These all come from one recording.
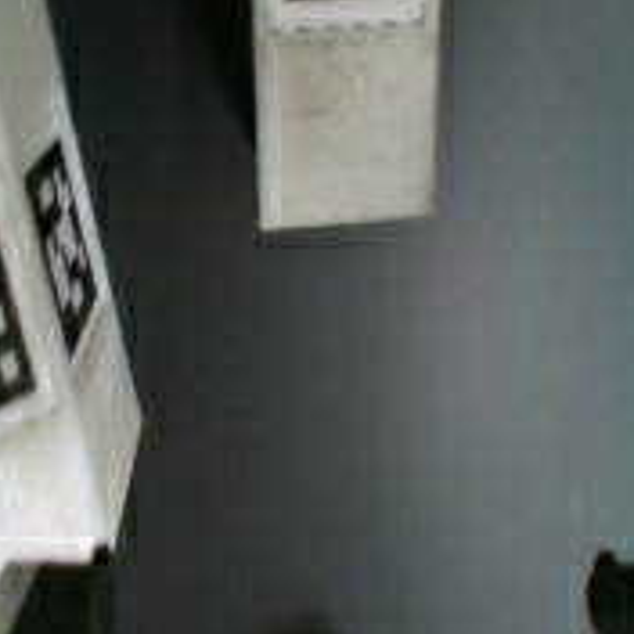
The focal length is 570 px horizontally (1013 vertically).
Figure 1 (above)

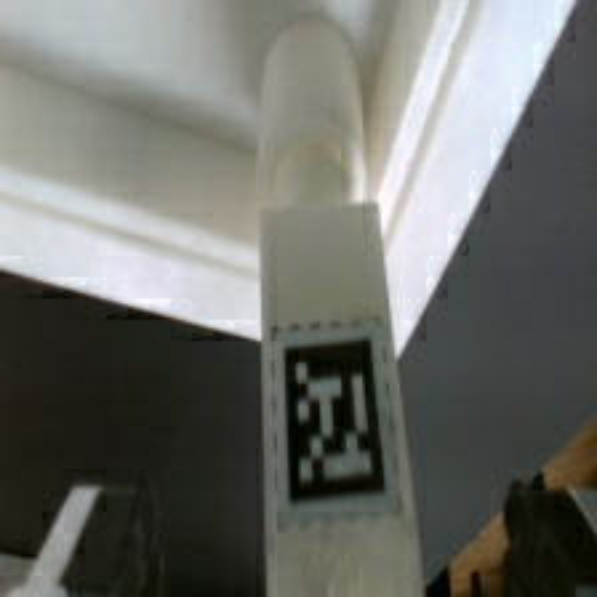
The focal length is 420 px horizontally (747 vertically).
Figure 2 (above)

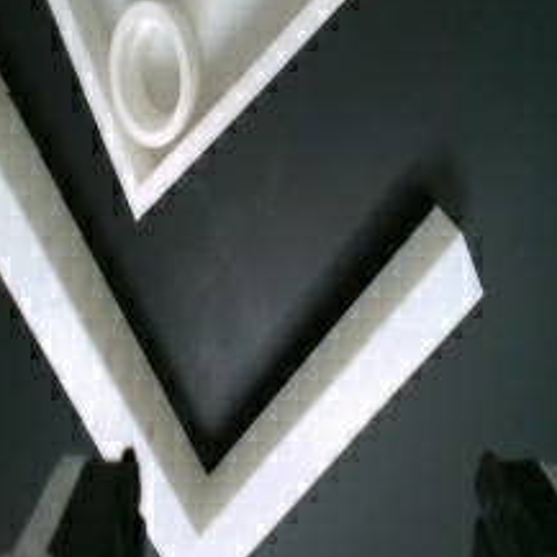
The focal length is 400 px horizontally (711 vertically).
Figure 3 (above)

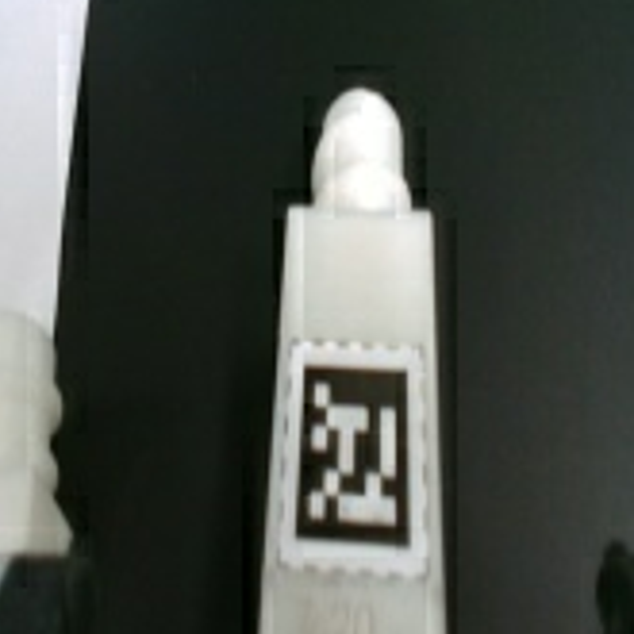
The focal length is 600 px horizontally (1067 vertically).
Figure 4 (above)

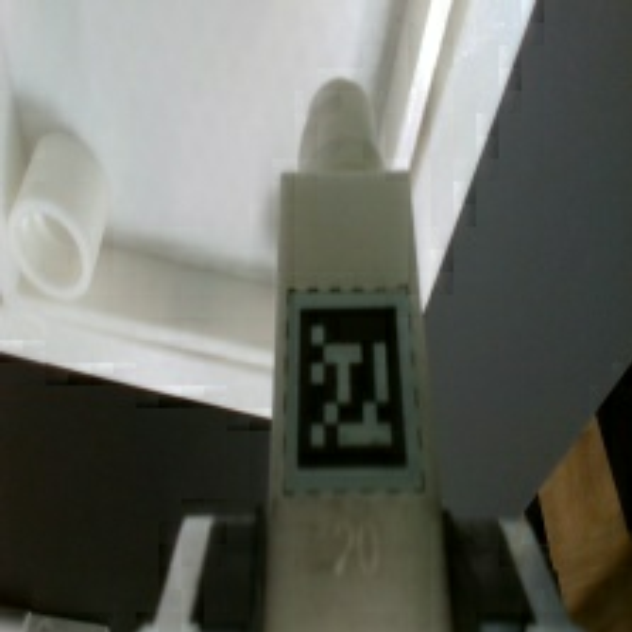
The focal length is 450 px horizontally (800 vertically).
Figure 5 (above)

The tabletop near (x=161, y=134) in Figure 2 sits 0.143m from the camera.
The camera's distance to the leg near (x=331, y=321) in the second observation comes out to 0.098m.
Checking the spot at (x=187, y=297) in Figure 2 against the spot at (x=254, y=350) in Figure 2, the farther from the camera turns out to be the spot at (x=254, y=350) in Figure 2.
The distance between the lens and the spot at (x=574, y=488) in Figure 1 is 0.151m.
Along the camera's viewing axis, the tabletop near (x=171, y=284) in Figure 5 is 0.224m out.
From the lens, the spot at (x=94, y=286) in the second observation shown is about 0.145m away.
